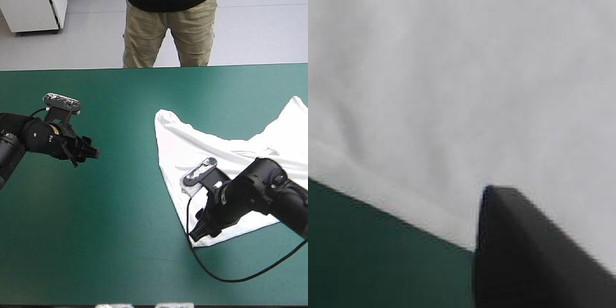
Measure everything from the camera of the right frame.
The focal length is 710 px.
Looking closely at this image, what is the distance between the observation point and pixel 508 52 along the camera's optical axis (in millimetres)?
225

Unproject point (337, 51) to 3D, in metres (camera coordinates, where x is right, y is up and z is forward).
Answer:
(-0.038, 0.031, 0.219)

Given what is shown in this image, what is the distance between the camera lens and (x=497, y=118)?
230 mm

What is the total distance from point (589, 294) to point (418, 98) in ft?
0.459

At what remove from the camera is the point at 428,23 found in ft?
0.722

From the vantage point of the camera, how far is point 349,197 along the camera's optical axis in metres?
0.230

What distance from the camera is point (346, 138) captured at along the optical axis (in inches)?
8.90

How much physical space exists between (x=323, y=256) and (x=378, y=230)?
0.065 feet

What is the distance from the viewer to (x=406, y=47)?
0.221 m

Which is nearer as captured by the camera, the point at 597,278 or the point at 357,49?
the point at 597,278

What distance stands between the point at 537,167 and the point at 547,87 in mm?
26

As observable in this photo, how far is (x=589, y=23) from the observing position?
0.743 ft

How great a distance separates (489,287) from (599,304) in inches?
1.22

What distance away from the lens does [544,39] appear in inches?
8.89

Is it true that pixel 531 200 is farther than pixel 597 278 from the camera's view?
Yes

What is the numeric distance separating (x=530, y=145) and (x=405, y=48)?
50mm

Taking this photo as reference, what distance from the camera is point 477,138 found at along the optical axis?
0.758ft

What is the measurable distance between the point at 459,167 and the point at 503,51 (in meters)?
0.039

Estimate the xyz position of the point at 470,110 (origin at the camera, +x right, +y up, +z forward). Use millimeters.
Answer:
(3, 14, 228)

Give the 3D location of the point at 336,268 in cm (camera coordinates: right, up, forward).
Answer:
(-4.1, -3.7, 23.5)
